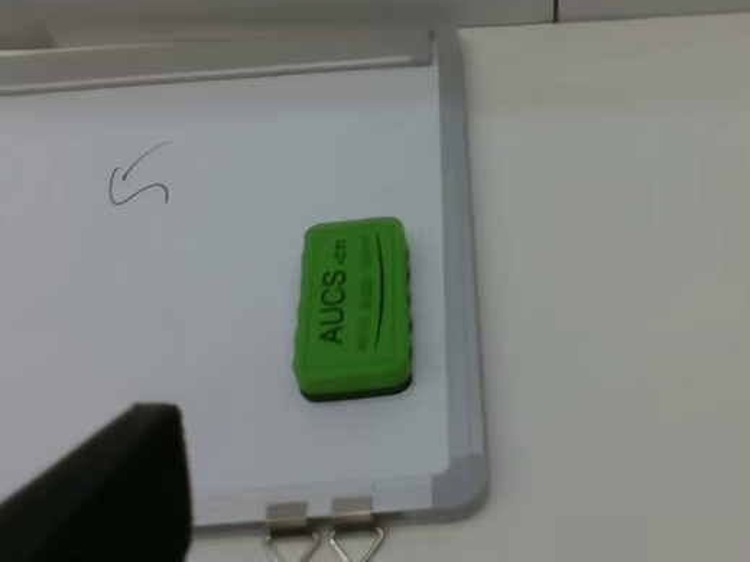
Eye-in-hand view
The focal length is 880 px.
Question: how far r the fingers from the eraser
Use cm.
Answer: 34.0 cm

